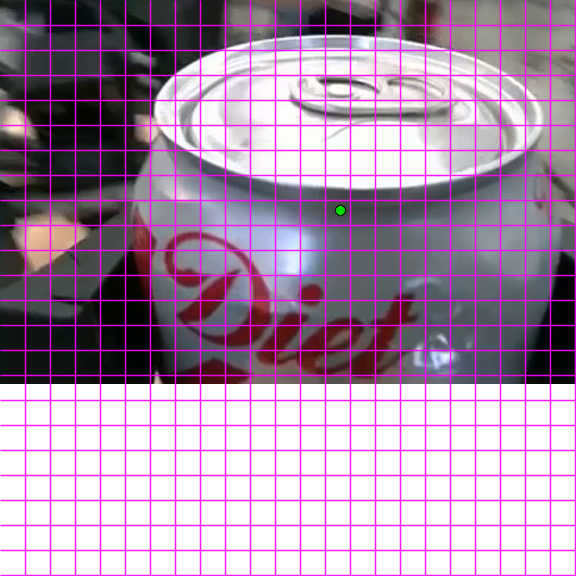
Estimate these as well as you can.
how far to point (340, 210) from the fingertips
52 millimetres.
